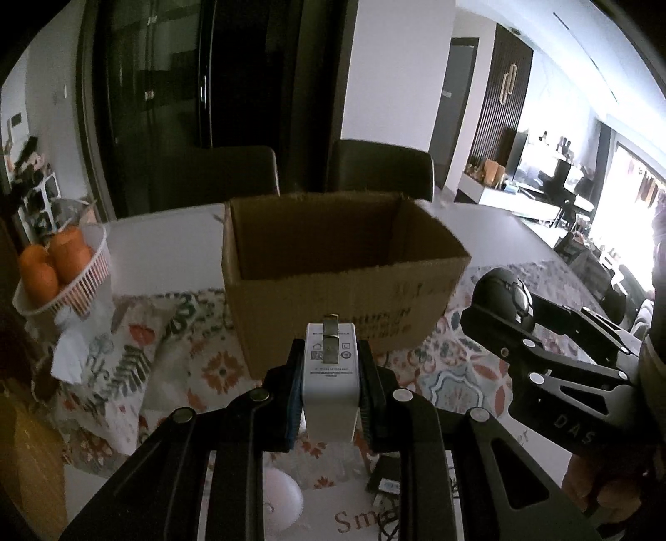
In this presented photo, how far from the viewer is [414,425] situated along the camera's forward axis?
0.197 feet

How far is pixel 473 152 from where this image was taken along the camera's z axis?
2240 mm

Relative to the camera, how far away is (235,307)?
18.3cm

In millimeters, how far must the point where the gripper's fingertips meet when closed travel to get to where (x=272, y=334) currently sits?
100

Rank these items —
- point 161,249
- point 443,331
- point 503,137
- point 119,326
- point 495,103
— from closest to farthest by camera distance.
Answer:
point 119,326 < point 443,331 < point 161,249 < point 495,103 < point 503,137

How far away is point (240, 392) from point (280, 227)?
0.654 ft

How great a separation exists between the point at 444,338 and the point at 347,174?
0.62m

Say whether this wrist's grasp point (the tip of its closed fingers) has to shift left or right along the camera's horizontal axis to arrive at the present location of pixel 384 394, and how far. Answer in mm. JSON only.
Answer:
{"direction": "right", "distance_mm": 19}

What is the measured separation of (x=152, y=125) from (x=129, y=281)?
1291 millimetres

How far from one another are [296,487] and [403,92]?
5.379 feet

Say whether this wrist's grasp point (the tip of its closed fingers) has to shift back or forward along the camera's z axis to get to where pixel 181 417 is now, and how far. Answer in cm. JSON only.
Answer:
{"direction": "back", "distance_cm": 6.9}

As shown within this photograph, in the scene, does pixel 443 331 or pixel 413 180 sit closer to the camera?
pixel 443 331

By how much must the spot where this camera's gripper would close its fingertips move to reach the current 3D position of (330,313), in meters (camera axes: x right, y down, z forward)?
(0.000, -0.009, 0.085)

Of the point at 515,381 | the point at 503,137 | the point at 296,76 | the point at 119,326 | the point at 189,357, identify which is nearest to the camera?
the point at 515,381

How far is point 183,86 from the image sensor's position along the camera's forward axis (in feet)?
2.96

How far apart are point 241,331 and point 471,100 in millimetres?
3151

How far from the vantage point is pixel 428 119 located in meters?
1.26

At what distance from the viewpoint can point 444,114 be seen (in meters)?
2.53

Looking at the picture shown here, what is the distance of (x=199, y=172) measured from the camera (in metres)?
0.56

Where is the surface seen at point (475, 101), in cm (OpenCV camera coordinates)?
(156.7, -196.0, 190.5)

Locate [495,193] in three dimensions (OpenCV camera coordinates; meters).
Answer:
(1.733, -0.942, 2.168)

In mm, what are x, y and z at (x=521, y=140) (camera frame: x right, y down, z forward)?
(2344, -1749, 2102)

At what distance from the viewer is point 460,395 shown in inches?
10.95

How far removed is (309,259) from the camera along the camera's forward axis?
1.134 ft

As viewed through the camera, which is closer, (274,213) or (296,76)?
(274,213)

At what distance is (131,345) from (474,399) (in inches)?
16.94
